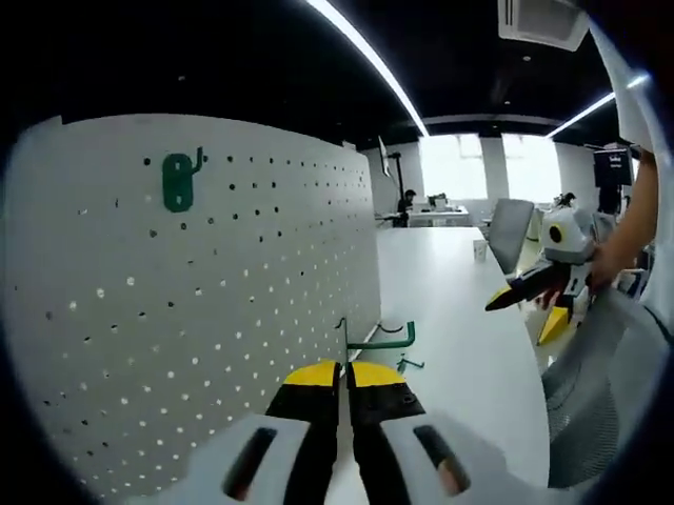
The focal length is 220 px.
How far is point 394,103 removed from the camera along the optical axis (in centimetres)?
338.5

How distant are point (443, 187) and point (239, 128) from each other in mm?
5713

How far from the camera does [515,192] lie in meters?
4.158

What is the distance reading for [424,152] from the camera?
4.921m

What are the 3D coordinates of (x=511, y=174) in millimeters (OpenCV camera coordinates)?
(4329, -2100, 4107)

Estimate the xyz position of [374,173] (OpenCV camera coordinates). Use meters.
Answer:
(0.837, -2.055, 5.138)

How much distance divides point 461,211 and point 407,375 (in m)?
3.590

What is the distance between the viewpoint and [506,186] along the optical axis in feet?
14.029

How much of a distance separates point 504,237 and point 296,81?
9.825 feet

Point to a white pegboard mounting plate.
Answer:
(211,305)

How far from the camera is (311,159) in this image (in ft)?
0.870

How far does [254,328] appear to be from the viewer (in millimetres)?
196

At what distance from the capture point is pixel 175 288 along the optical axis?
0.425 ft

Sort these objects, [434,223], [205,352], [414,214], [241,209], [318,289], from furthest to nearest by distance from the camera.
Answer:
[434,223] → [414,214] → [318,289] → [241,209] → [205,352]

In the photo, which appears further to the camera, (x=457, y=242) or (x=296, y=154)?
(x=457, y=242)

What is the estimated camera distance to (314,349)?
0.929 ft

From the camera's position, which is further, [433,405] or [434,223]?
[434,223]

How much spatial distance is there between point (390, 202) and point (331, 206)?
5.052m
